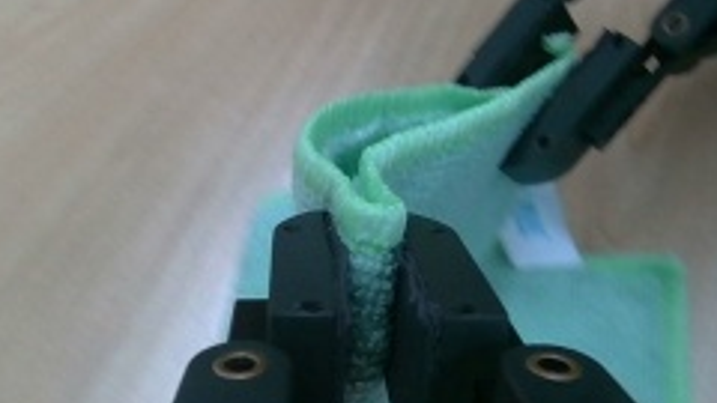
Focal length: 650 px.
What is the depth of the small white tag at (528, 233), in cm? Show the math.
Actual size ≈ 2.2 cm
Opposite edges: (502, 243), (564, 221)
Apparent size = √((564 - 502)² + (243 - 221)²) = 66 px
Distance = focal length × actual size / apparent size = 650 × 2.2 / 66 = 21.7 cm
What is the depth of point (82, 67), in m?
0.245
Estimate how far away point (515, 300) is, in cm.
20.8
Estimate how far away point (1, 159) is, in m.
0.225
